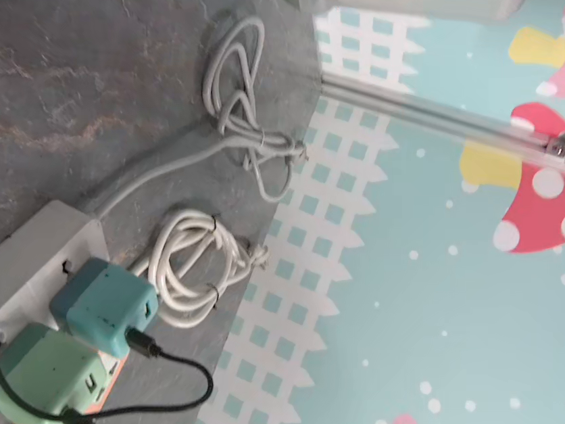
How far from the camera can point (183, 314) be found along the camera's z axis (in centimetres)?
44.5

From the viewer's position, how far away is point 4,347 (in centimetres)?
22.2

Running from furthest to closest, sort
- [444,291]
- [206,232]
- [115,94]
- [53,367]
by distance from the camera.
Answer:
[444,291], [206,232], [115,94], [53,367]

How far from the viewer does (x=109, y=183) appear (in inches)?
12.37

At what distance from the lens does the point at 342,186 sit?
0.847 metres

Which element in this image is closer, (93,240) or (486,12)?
(486,12)

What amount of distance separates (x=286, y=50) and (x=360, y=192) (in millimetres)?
331

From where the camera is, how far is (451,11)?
23.6cm

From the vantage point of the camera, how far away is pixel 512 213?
2.592ft

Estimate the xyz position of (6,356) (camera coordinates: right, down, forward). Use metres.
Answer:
(-0.140, 0.068, 0.219)

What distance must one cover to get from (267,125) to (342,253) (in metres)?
0.306

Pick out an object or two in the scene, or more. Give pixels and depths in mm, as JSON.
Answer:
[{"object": "green adapter", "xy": [39, 377], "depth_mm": 211}, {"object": "teal adapter", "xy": [103, 305], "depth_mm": 244}]

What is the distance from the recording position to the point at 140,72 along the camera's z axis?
31.0 centimetres

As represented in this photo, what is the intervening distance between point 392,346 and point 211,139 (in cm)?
48.8

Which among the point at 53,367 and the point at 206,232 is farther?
the point at 206,232

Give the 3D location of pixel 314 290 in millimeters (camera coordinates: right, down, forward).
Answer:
(54, 131, 809)

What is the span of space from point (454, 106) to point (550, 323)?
36.5cm

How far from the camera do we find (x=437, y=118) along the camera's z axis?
32.59 inches
